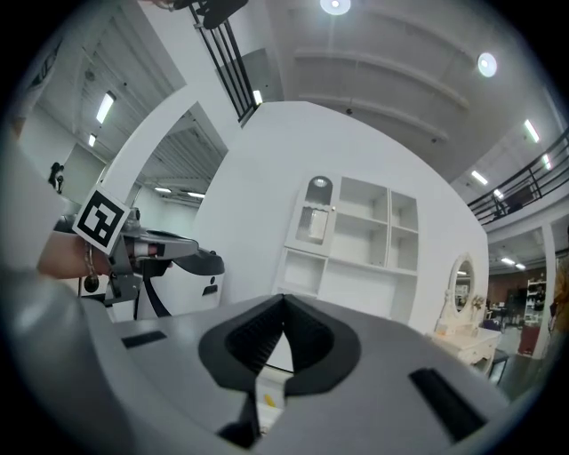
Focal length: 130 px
> In this photo, does the point at column 271, row 177 lie less than 100 cm from the point the shot was taken from?
no
> In this photo, does the point at column 278, row 108 lie less than 280 cm from the point the shot was taken from?
yes
> In this photo, does the point at column 332, row 211 lie less than 44 cm from the point the shot was taken from?
no
> In this photo, does the point at column 272, row 182 lie less than 300 cm from the point the shot was taken from?
yes
> In this photo, does the point at column 283, row 155 lie less than 320 cm from the point the shot was taken from?
yes
